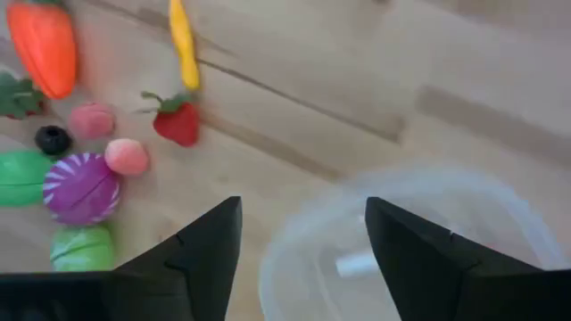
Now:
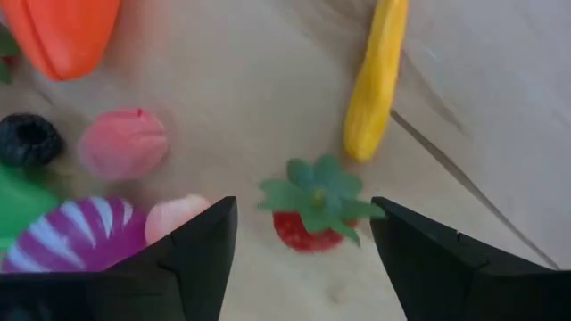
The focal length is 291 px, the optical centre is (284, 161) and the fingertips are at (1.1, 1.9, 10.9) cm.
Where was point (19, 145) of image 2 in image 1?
[47, 137]
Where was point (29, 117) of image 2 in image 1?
[50, 126]
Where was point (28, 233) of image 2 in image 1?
[46, 177]
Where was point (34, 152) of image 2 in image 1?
[54, 140]
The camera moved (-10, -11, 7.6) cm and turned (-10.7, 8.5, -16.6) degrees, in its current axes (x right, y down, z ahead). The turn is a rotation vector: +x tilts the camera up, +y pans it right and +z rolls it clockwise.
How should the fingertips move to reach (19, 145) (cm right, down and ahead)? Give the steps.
In image 1: (47, 137)
Lens distortion: small
Corrected for the turn = (47, 137) rotated by (10.7, -8.5, 16.6) degrees = (-24, -17)
Disparity in y = -17 - 145 = -162 px
Pixels from centre = -17 - 161 = -178 px
Depth = (focal length * move down - pixels from centre * move ahead) / disparity = (291 * (-11) - (-178) * 7.6) / (-162) = (-3201 - (-1352.8)) / (-162) = -1848.2 / (-162) = 11.4 cm
Right of the camera = (x - centre x) * depth / focal length = (19 - 284) * 11.4 / 291 = -10.4 cm
Down from the camera = (y - centre y) * depth / focal length = (145 - 161) * 11.4 / 291 = -0.6 cm
Offset = (right, down, depth) - fingertips = (-10.4, -0.6, 11.4) - (1.1, 1.9, 10.9) = (-11.5, -2.5, 0.5) cm
Would the fingertips close on that exact spot? no
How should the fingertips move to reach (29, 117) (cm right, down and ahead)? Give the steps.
In image 1: (50, 126)
Lens distortion: small
Corrected for the turn = (50, 126) rotated by (10.7, -8.5, 16.6) degrees = (-18, -30)
Disparity in y = -30 - 117 = -147 px
Pixels from centre = -30 - 161 = -191 px
Depth = (focal length * move down - pixels from centre * move ahead) / disparity = (291 * (-11) - (-191) * 7.6) / (-147) = (-3201 - (-1451.6)) / (-147) = -1749.4 / (-147) = 11.9 cm
Right of the camera = (x - centre x) * depth / focal length = (29 - 284) * 11.9 / 291 = -10.4 cm
Down from the camera = (y - centre y) * depth / focal length = (117 - 161) * 11.9 / 291 = -1.8 cm
Offset = (right, down, depth) - fingertips = (-10.4, -1.8, 11.9) - (1.1, 1.9, 10.9) = (-11.5, -3.7, 1.0) cm
Would the fingertips close on that exact spot? no
